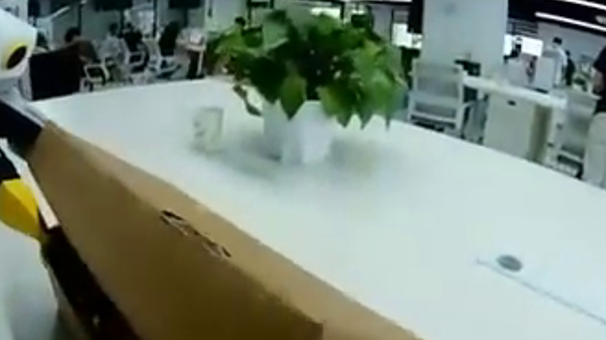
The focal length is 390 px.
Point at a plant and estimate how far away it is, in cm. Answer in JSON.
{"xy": [331, 61], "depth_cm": 64.4}
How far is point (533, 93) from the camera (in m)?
2.676
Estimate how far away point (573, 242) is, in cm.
46.5
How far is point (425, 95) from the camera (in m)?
3.077
